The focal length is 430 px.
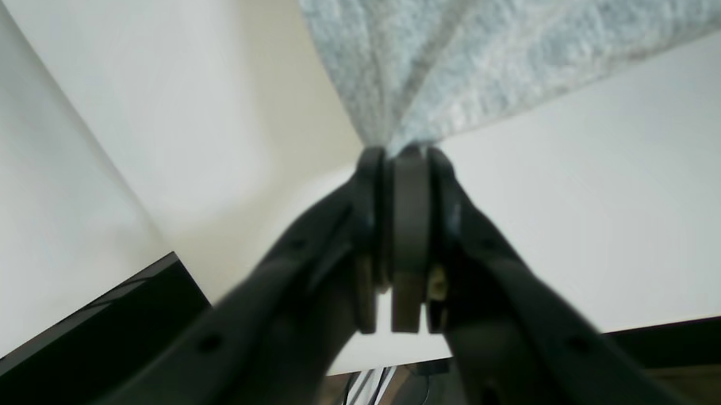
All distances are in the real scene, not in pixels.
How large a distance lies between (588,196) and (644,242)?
0.109ft

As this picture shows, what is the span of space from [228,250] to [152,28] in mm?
156

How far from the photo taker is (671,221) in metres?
0.181

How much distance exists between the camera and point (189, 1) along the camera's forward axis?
0.261 meters

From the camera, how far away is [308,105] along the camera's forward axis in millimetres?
253

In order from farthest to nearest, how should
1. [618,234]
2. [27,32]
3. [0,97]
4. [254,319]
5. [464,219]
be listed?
[0,97] → [27,32] → [618,234] → [464,219] → [254,319]

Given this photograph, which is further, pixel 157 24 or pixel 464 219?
pixel 157 24

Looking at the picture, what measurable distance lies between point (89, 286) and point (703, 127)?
1.789 ft

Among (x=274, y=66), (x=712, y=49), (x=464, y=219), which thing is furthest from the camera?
(x=274, y=66)

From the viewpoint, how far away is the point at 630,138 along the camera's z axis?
0.577 feet

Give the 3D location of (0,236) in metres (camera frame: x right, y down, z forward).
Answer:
(-0.346, 0.033, 0.446)

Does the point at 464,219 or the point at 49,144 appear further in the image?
the point at 49,144

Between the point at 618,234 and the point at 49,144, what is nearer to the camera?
the point at 618,234

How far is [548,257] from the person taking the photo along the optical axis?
21.8 centimetres

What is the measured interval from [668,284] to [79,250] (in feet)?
1.724

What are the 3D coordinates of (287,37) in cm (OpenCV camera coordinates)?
(-3.9, -9.1, 24.1)

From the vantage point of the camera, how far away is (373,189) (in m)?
0.097

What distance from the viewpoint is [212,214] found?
32.1 centimetres

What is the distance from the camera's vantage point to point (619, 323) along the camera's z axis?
213 millimetres

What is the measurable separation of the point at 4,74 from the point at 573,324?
1.791 feet

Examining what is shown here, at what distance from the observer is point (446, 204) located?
92 millimetres

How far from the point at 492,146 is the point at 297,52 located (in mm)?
118

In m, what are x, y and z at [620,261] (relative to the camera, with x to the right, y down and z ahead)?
(0.127, 0.029, 0.199)
